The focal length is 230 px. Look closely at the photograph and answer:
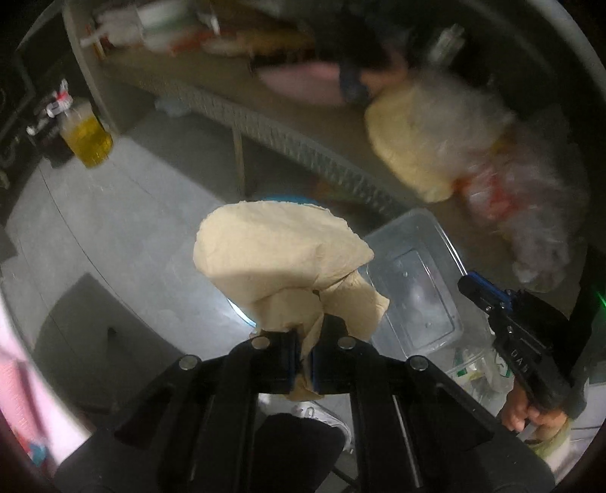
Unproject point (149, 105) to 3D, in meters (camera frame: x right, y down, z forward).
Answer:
(-0.646, -0.566, 0.682)

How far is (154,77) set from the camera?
1.074ft

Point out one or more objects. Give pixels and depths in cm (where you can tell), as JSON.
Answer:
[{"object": "floor", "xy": [125, 212], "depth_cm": 57.5}, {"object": "oil jug", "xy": [88, 140]}, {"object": "pink table", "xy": [62, 435]}, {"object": "napkin", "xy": [280, 261], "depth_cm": 9.9}]

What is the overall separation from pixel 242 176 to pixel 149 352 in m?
0.537

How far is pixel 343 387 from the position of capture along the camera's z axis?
66 mm

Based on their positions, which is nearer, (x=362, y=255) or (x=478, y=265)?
(x=362, y=255)

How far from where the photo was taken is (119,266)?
0.523 meters

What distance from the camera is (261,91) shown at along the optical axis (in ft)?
1.065

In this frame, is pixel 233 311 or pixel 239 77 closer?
pixel 239 77

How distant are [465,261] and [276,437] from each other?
45.2cm

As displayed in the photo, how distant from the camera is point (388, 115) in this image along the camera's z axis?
28.6 cm

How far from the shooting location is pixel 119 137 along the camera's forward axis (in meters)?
0.653

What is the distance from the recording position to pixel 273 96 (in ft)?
1.061

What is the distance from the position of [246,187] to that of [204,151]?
9.75 inches

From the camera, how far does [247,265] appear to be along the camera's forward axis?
0.321ft

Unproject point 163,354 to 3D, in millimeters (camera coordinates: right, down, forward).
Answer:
(-372, 297, 478)

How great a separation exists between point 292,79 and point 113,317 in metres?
0.722

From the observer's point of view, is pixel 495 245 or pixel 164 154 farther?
pixel 164 154
